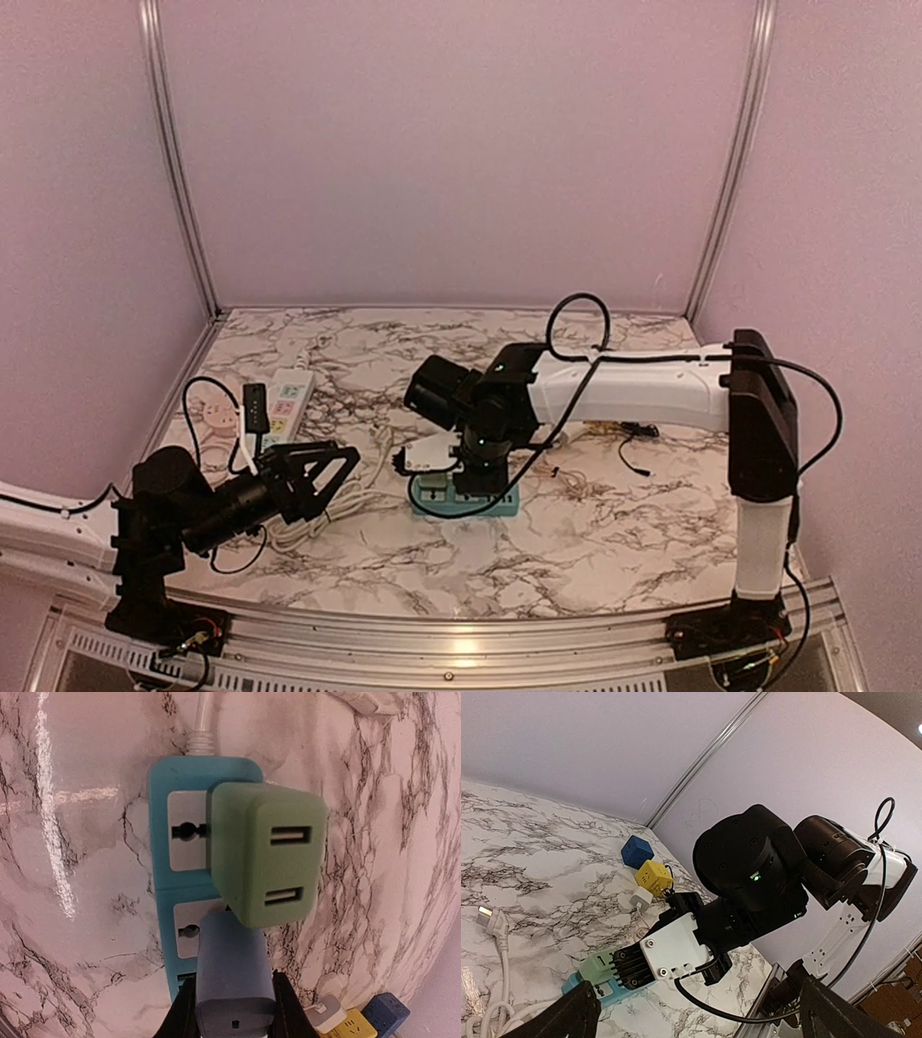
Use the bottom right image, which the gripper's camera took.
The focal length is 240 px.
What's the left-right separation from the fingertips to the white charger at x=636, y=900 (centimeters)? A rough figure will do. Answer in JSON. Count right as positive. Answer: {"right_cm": -12}
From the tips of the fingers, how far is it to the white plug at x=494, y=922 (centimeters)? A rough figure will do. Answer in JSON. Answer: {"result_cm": 26}
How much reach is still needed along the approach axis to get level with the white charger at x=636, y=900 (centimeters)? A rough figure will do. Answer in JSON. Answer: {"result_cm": 35}
